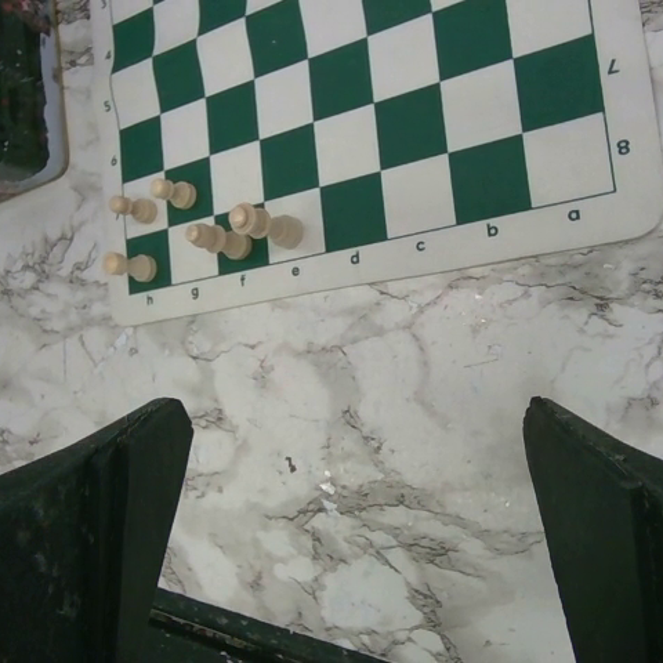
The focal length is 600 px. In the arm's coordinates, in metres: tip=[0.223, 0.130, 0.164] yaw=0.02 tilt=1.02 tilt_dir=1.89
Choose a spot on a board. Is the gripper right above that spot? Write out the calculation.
Board: pixel (434, 125)
Spot straight below the gripper: (505, 397)
Offset right in the image ≈ -0.029 m
Offset up in the image ≈ 0.137 m
Image right, in the arm's axes = (cos(yaw), sin(yaw)) = (cos(0.02), sin(0.02)) = (1.000, 0.020)
Image up, in the arm's axes = (-sin(yaw), cos(yaw)) = (-0.020, 1.000)
Move = offset right · image right + offset up · image up = -0.029 · (1.000, 0.020) + 0.137 · (-0.020, 1.000) = (-0.032, 0.136) m
New position = tip + move = (0.223, 0.130) + (-0.032, 0.136) = (0.191, 0.266) m
Distance to move = √((-0.032)² + 0.136²) = 0.140 m
Lined up (within 0.02 m)? 0.140 ≥ 0.02, so no
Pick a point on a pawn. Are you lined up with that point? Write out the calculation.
Pawn: pixel (120, 265)
Spot straight below the gripper: (505, 397)
Offset right in the image ≈ -0.228 m
Offset up in the image ≈ 0.082 m
Image right, in the arm's axes = (cos(yaw), sin(yaw)) = (cos(0.02), sin(0.02)) = (1.000, 0.020)
Image up, in the arm's axes = (-sin(yaw), cos(yaw)) = (-0.020, 1.000)
Move = offset right · image right + offset up · image up = -0.228 · (1.000, 0.020) + 0.082 · (-0.020, 1.000) = (-0.230, 0.077) m
New position = tip + move = (0.223, 0.130) + (-0.230, 0.077) = (-0.007, 0.207) m
Distance to move = √((-0.230)² + 0.077²) = 0.243 m
Lined up (within 0.02 m)? 0.243 ≥ 0.02, so no
